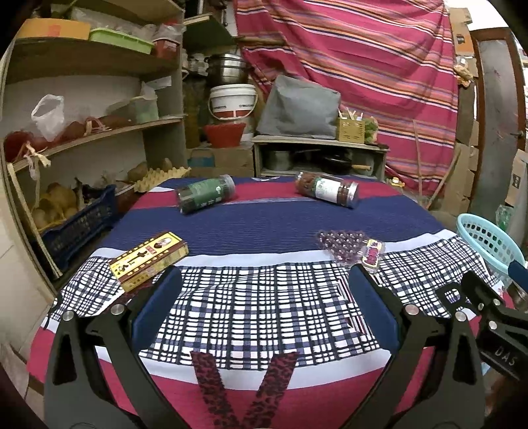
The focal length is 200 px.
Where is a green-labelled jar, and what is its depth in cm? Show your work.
Pixel: (205, 194)
Edge pixels: (200, 180), (210, 205)
Apparent span = √((210 - 200)² + (205 - 180)²) = 27 px
Physical span ≈ 5.8 cm
Distance = focal length × physical span / apparent span = 200 × 5.8 / 27 = 43.0 cm
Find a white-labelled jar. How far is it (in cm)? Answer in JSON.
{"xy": [326, 189], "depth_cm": 42.4}
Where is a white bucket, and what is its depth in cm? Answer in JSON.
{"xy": [232, 100], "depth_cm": 108.5}
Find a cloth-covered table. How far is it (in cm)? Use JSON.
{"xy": [264, 297], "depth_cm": 22.2}
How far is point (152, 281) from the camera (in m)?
0.240
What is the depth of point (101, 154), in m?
0.636
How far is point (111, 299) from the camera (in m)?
0.195
